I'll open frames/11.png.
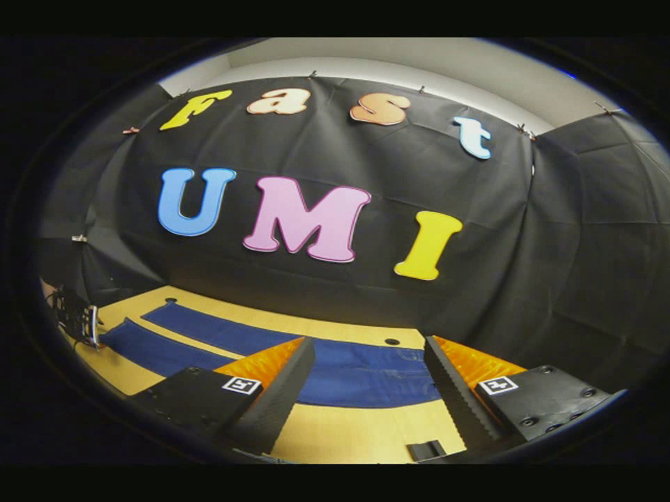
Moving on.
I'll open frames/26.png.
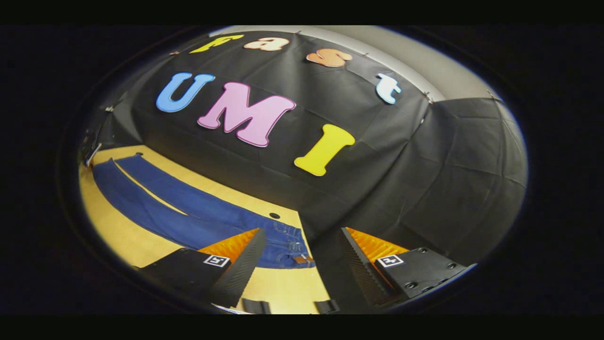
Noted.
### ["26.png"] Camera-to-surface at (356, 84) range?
21.5 in

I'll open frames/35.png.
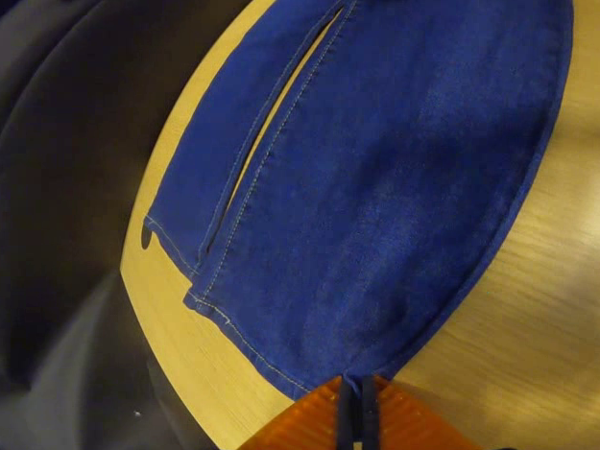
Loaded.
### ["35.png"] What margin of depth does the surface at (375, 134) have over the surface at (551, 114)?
2.5 in

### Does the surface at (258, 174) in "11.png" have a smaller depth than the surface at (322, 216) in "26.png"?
Yes

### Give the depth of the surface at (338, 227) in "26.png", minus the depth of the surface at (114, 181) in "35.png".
10.8 in

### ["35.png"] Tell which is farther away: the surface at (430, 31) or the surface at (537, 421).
The surface at (430, 31)

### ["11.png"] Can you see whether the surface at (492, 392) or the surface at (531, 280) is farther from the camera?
The surface at (531, 280)

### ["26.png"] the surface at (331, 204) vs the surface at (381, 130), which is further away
The surface at (331, 204)

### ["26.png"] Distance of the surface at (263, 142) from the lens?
23.6 in

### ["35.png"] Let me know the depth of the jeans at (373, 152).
6.0 in

